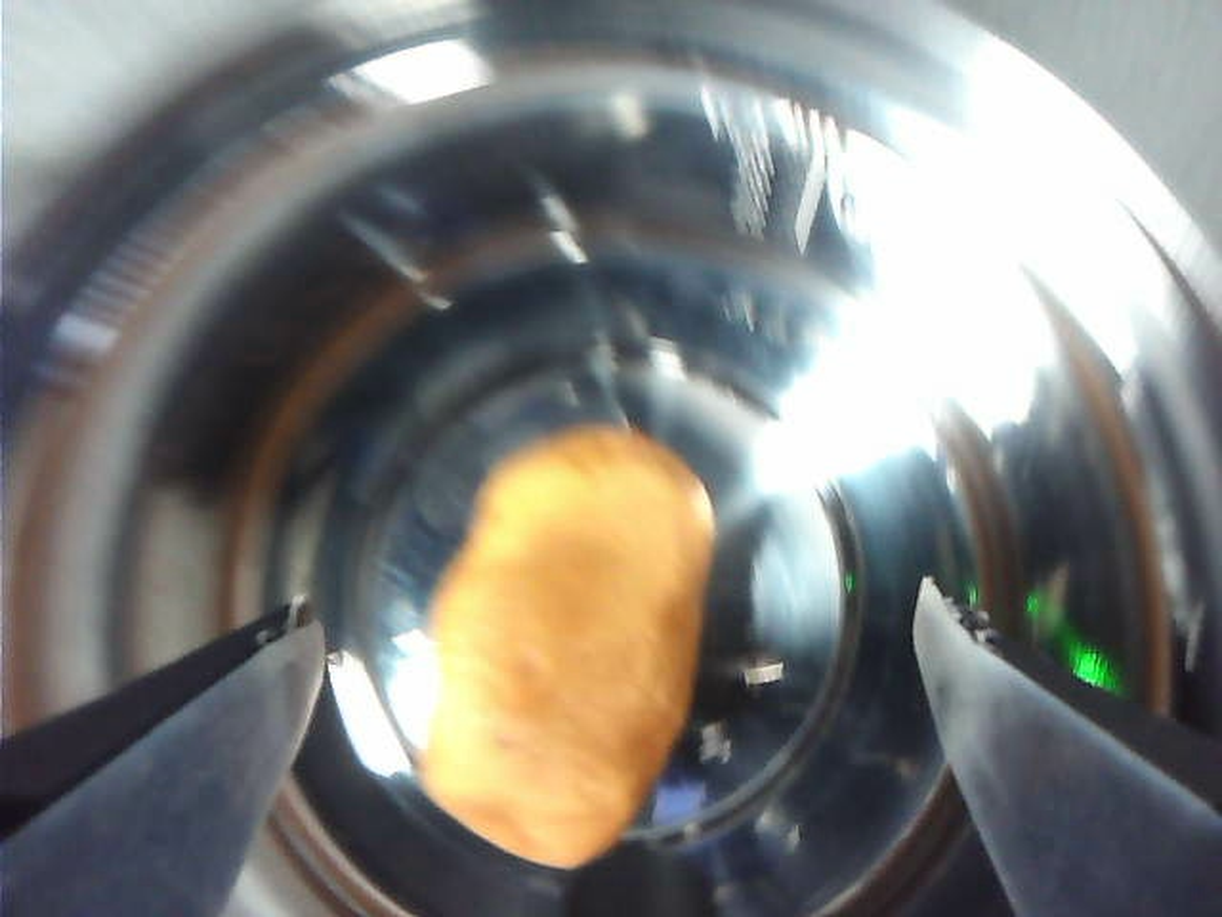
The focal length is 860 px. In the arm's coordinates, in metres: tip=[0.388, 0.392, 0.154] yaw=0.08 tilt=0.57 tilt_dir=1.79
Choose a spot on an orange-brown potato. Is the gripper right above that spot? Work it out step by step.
Orange-brown potato: at (569, 597)
Spot straight below the gripper: (635, 622)
Error right in the image ≈ -0.012 m
Error up in the image ≈ 0.005 m
Image right, in the arm's axes = (cos(yaw), sin(yaw)) = (cos(0.08), sin(0.08)) = (0.997, 0.080)
Image up, in the arm's axes = (-sin(yaw), cos(yaw)) = (-0.080, 0.997)
Move = error right * image right + error up * image up = -0.012 * (0.997, 0.080) + 0.005 * (-0.080, 0.997) = (-0.012, 0.004) m
Goal = tip + move = (0.388, 0.392) + (-0.012, 0.004) = (0.376, 0.396) m
Distance to move = sqrt((-0.012)^2 + 0.004^2) = 0.013 m
Lined up (within 0.02 m)? 0.013 < 0.02, so yes
